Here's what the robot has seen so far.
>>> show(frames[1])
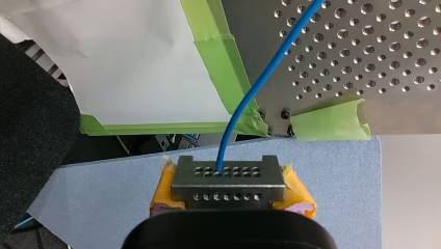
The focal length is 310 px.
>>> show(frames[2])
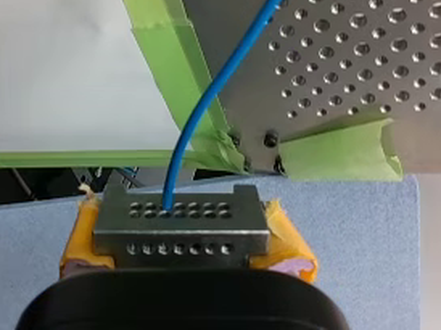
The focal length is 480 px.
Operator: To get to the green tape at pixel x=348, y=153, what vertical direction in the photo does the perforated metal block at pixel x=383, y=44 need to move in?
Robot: down
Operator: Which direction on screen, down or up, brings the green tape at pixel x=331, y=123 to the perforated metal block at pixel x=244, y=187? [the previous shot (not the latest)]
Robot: down
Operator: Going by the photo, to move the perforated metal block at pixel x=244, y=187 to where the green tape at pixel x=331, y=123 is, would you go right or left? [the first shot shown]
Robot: right
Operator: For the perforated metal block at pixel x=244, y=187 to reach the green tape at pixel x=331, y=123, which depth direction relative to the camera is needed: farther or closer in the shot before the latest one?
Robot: farther
